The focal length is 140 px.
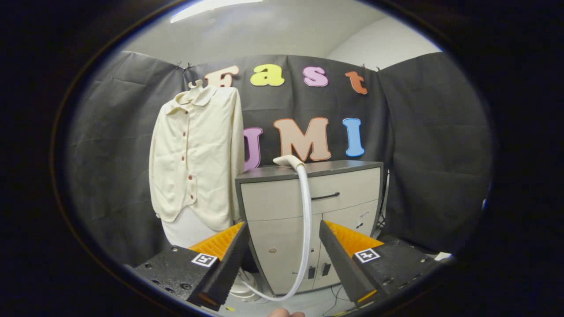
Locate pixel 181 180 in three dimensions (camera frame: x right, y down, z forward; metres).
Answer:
(-0.360, 0.064, 0.408)

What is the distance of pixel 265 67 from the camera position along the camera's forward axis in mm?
809

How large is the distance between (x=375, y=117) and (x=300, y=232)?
1.070 meters

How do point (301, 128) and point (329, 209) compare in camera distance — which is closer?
point (329, 209)

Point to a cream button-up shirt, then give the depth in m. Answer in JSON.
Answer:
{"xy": [196, 154], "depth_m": 0.425}

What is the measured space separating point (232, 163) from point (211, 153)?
8.1 cm

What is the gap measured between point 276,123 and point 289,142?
5.98 inches

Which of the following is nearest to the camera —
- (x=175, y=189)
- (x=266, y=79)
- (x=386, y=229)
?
(x=175, y=189)

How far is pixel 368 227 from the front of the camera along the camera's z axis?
481 millimetres

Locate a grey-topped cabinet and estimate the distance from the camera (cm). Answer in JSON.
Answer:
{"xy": [282, 202], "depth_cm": 41.9}

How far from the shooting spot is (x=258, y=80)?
0.811m

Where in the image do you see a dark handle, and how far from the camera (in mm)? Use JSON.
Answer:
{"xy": [320, 197], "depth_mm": 432}

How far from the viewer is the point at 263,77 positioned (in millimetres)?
813

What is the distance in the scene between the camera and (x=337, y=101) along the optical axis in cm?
88.4

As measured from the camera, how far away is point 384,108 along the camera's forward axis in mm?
906

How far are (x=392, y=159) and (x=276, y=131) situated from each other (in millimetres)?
985

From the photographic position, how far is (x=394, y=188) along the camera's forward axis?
100.7 cm

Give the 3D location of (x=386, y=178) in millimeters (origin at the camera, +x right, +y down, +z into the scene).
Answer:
(889, 143, 1031)

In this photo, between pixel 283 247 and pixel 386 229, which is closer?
pixel 283 247

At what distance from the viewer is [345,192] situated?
450 millimetres
